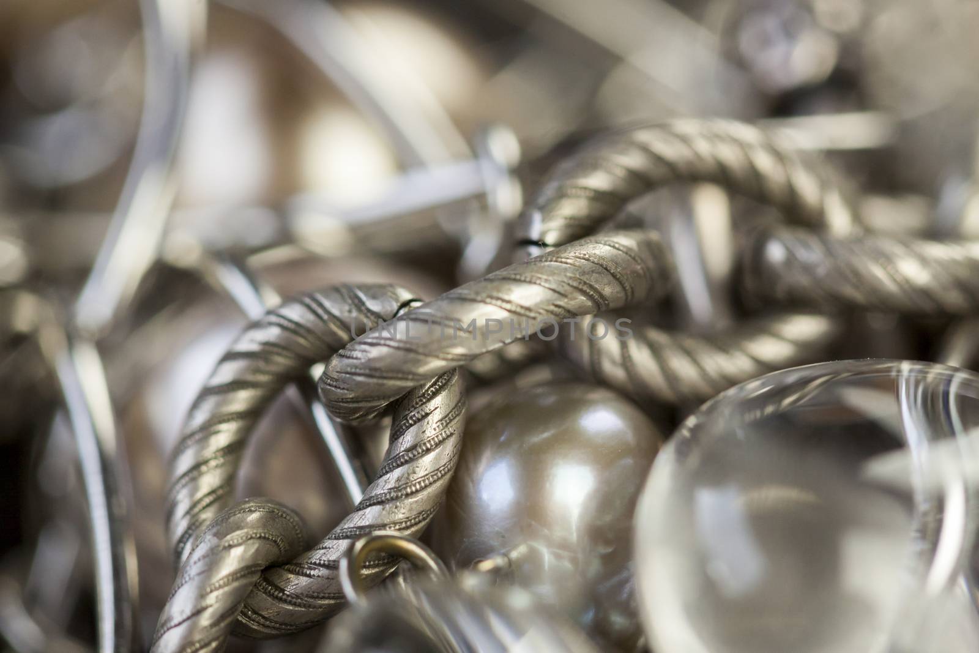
How wide must the gripper open to fit around the silver loop at pixel (244, 406)? Use cm.
=> 1.0 cm.
How wide do my fingers need to spread to hold the twisted chain link at pixel (655, 169)? Use cm.
=> 1.2 cm.
From the image, estimate how long the rope-textured metal link at pixel (495, 308) really is. Use cm.
=> 1.3 cm.
